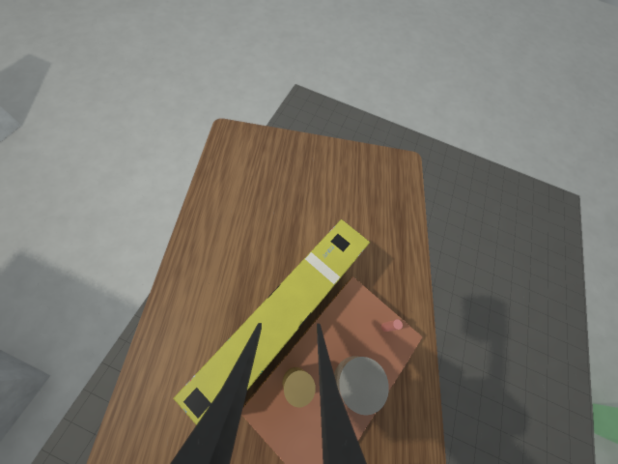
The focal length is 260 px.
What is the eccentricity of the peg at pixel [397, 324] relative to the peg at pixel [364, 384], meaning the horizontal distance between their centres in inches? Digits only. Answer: 2.4
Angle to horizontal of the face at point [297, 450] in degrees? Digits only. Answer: 0
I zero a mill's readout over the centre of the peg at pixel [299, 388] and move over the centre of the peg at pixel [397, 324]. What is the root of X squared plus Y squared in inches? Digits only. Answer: 4.1
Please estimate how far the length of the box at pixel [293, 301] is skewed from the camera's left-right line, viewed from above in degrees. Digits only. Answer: 49
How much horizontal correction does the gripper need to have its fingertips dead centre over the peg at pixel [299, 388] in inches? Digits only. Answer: 1.7
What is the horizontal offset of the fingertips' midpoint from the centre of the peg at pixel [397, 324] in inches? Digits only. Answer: 4.1
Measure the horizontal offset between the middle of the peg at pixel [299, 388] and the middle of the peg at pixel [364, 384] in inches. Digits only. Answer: 2.3
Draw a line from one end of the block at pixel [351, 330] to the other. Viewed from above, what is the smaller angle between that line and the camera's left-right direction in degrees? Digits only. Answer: 48
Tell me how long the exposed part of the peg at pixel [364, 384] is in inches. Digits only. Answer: 1.0
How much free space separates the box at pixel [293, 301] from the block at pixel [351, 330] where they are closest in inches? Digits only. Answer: 0.3
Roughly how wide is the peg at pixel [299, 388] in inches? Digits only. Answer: 0.9
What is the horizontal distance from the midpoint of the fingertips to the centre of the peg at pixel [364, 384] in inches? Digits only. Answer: 3.2
